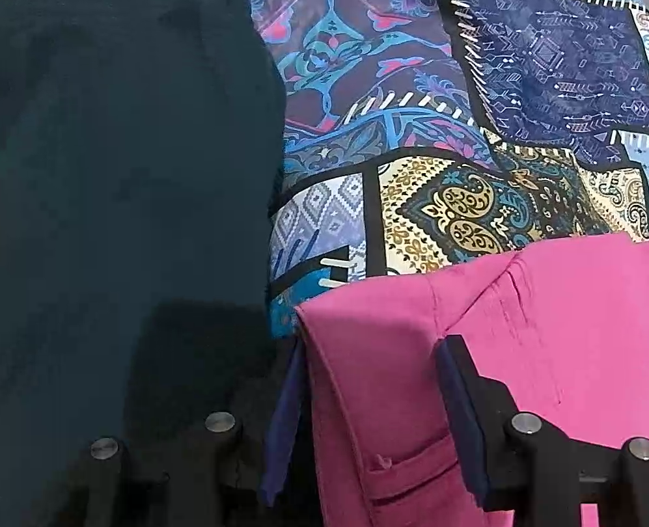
Give a pixel on the dark teal garment, and its distance along the optical axis in inches. Answer: column 79, row 218, 4.7 inches
At which pixel can you see a patchwork bedspread, and how far away, in inches? Answer: column 437, row 88, 8.1 inches
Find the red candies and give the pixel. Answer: I can't tell, because I don't see any red candies.
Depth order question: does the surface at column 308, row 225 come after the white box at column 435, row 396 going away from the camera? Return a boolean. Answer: This image doesn't seem to have a white box in it.
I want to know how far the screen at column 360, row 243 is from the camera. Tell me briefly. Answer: The camera can't see the screen from here.
